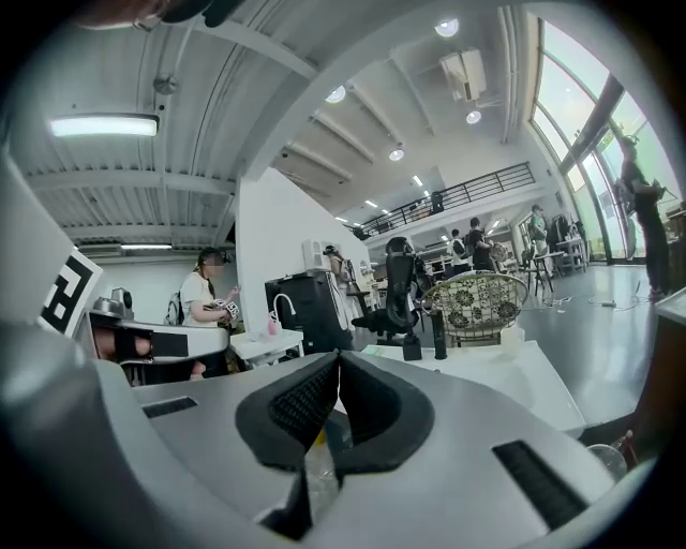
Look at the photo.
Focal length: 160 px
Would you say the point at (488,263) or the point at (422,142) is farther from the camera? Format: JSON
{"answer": "point at (422,142)"}
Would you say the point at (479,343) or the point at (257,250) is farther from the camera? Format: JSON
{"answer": "point at (257,250)"}
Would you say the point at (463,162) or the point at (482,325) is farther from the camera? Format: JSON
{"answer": "point at (463,162)"}
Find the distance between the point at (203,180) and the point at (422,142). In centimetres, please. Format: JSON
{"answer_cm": 662}
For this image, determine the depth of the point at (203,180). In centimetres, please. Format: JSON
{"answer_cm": 166}
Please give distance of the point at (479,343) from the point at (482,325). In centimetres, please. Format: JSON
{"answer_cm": 10}
